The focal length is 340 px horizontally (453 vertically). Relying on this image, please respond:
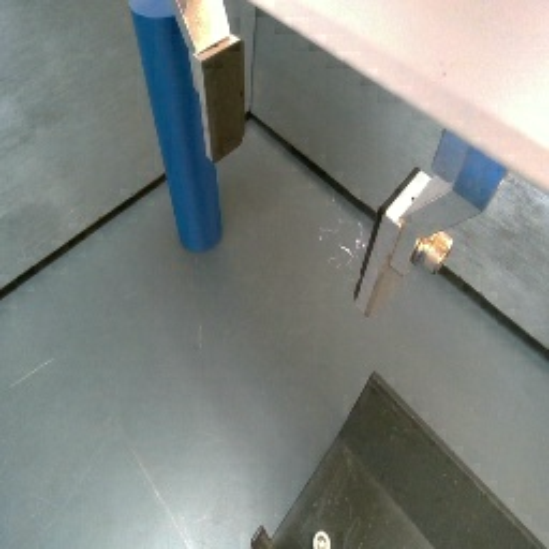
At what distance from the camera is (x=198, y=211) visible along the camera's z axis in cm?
27.4

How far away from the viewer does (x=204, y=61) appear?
11.9 centimetres

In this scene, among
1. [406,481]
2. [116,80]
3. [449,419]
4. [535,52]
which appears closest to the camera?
[535,52]

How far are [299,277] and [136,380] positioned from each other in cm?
14.3

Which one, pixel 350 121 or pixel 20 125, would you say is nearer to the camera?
pixel 20 125

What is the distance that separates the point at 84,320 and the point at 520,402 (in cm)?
33.3

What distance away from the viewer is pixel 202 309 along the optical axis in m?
0.28

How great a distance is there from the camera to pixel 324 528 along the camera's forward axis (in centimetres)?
19.6

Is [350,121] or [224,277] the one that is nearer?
[224,277]

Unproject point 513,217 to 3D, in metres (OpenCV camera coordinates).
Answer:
(0.192, -0.035, 0.260)

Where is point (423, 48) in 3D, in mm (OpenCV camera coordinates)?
(31, -34, 67)

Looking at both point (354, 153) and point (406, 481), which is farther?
point (354, 153)

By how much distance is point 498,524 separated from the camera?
0.17m

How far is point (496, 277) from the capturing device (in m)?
0.27

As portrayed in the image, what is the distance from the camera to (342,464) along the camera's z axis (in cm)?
21.4

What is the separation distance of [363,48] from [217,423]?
0.20m

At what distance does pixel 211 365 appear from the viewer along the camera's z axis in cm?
25.2

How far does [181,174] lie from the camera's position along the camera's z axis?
25.0 centimetres

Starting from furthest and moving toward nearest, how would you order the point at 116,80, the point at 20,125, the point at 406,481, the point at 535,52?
the point at 116,80, the point at 20,125, the point at 406,481, the point at 535,52

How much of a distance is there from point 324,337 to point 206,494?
0.390 feet

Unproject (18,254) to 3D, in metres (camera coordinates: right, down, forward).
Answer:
(-0.209, -0.014, 0.278)

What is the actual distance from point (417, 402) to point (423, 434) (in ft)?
0.16

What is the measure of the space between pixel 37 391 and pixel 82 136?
168 mm
